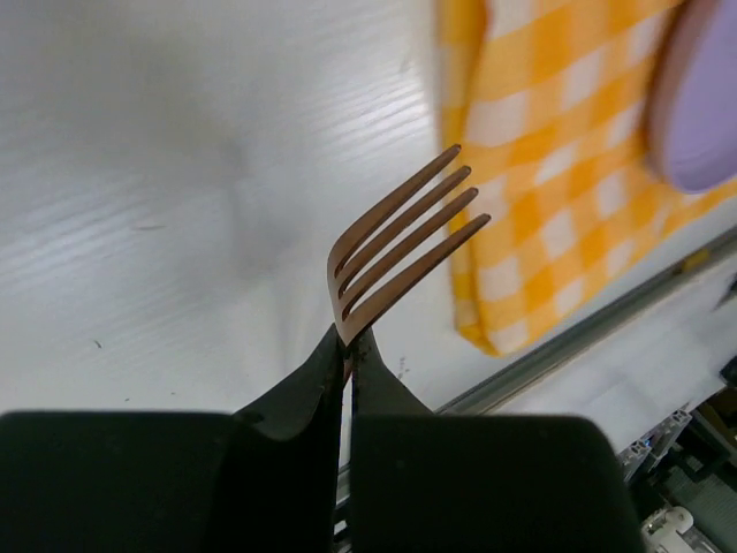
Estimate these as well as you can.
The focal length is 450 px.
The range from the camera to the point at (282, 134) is 16.9 centimetres.
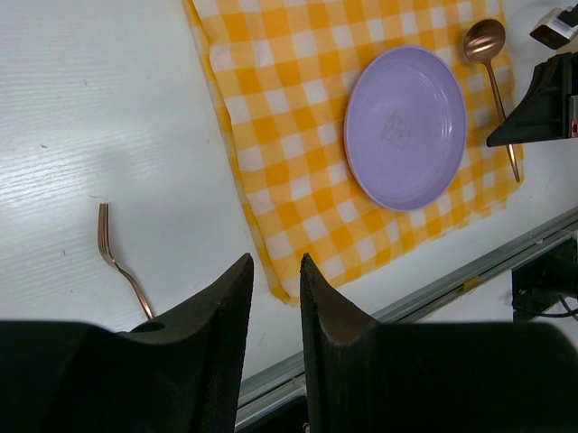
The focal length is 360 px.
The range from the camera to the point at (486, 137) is 52.7 centimetres.
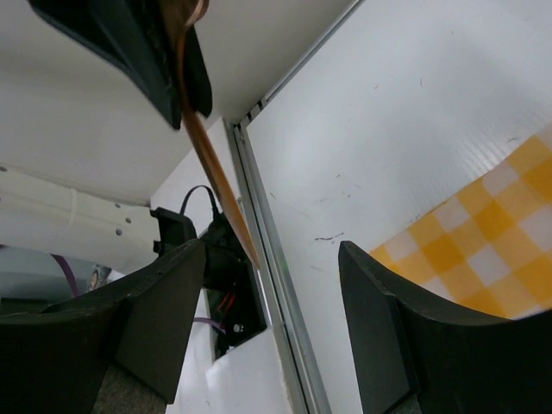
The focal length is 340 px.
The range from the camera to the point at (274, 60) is 55.4 centimetres.
